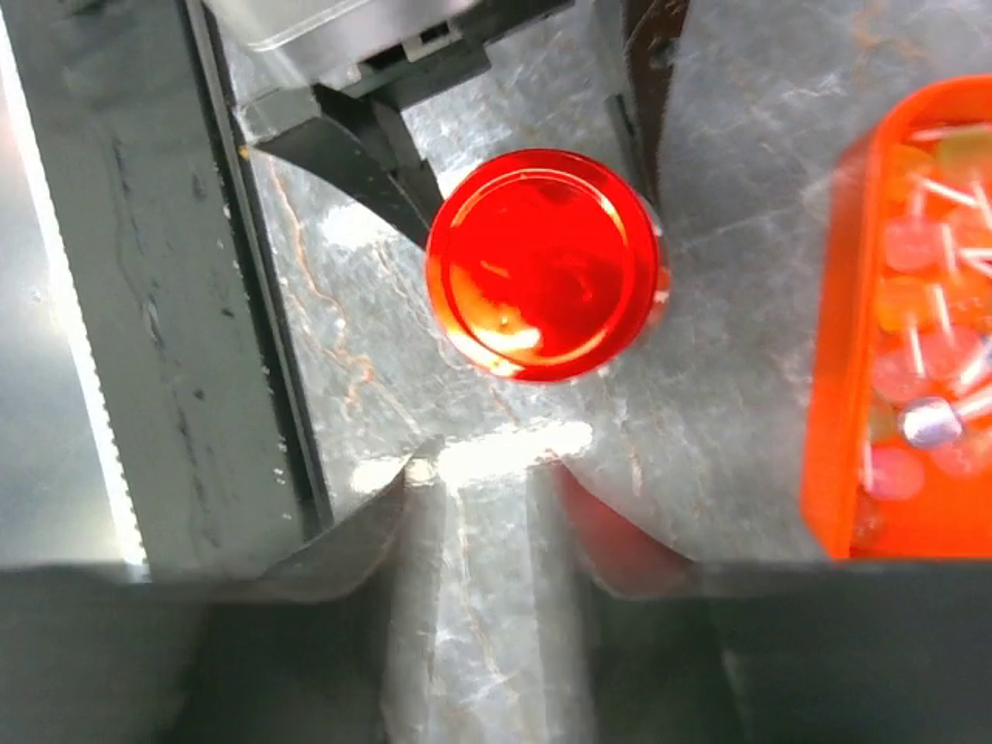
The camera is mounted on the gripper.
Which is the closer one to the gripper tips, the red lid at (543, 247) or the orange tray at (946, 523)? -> Of the red lid at (543, 247) and the orange tray at (946, 523), the manipulator's fingertips sit nearer to the red lid.
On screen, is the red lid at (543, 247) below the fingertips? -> No.
